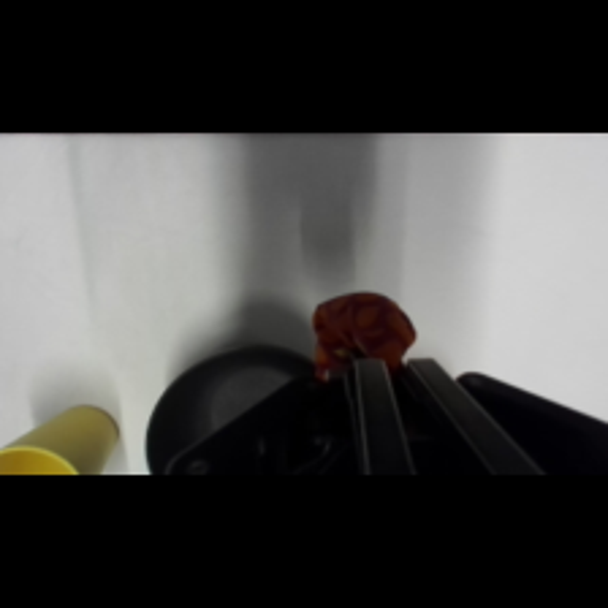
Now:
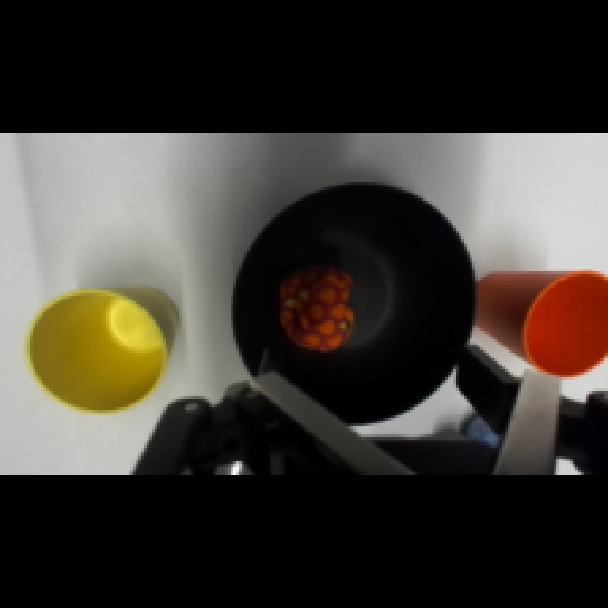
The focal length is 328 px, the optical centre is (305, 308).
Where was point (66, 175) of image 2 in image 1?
[17, 319]
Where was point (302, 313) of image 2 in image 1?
moved
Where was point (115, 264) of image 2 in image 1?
[60, 389]
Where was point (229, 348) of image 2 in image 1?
hidden
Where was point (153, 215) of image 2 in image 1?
[92, 349]
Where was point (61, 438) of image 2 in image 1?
out of view
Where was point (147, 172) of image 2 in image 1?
[87, 315]
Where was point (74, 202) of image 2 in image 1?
[25, 340]
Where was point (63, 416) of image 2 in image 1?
out of view
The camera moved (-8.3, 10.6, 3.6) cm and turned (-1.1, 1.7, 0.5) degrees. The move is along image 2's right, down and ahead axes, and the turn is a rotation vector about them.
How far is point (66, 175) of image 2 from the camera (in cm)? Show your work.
Match in image 1: (17, 319)
Lens distortion: small
Without the rotation = (17, 319) rotated by (1.1, -1.7, -0.5) degrees = (0, 316)
Parallax in y = 316 − 175 = 141 px
Pixels from centre = 316 − 308 = 8 px
Depth = (focal length × move down − pixels from centre × move ahead) ÷ parallax = (328 × 10.6 − 8 × 3.6) ÷ 141 = (3476.8 − 28.8) ÷ 141 = 3448 ÷ 141 = 24.5 cm
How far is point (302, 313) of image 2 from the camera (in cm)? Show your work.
Match in image 1: it moved, so can't triangulate
Estimated depth ≈ 25.2 cm
